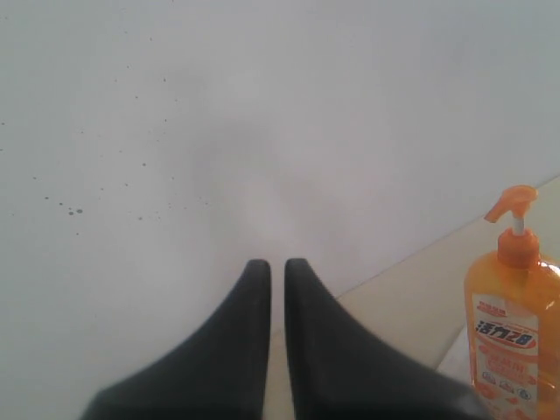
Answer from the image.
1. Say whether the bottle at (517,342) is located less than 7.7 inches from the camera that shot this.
No.
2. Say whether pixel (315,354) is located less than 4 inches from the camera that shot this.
Yes.
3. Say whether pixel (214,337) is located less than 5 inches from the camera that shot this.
Yes.
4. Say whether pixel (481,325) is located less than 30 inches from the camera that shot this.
Yes.
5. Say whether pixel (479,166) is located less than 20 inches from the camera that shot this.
No.
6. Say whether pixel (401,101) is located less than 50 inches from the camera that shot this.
Yes.
